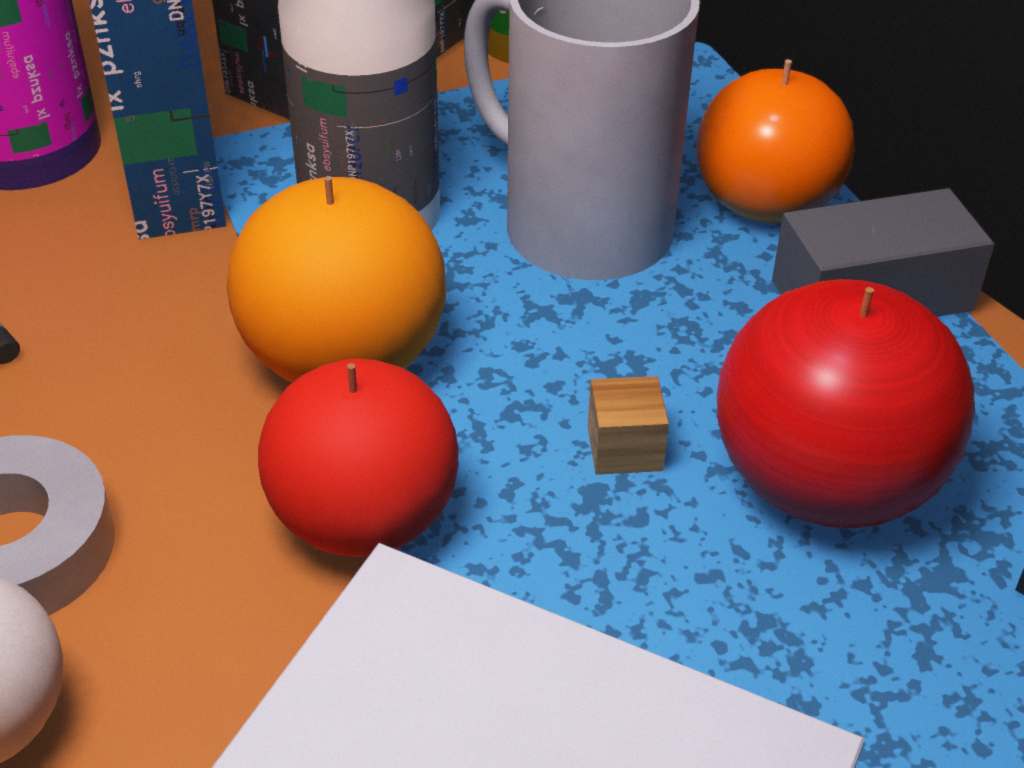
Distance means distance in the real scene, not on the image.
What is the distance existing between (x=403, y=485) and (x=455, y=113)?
10.92 inches

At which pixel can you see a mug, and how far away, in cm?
(589,127), 53.5 cm

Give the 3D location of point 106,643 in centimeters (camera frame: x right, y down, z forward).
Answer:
(-12.6, 8.1, 45.2)

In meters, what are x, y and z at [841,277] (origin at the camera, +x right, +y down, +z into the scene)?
(0.123, -0.040, 0.540)

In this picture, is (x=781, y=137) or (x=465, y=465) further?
(x=781, y=137)

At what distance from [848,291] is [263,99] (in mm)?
318

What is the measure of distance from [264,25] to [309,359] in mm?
209

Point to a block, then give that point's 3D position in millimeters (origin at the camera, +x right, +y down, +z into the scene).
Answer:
(889, 248), at (142, -51, 544)

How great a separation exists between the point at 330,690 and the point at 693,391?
19.4 centimetres

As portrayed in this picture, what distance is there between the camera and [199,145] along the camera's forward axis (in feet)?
1.897

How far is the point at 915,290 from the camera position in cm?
55.5

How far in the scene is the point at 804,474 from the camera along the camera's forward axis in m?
0.448

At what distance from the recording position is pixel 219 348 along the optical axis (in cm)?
55.3

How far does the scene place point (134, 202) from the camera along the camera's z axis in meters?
0.588

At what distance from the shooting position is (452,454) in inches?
18.10

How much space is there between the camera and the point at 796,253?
555 millimetres

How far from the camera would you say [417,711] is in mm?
403

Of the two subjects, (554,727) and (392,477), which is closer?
(554,727)

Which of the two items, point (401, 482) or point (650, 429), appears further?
point (650, 429)
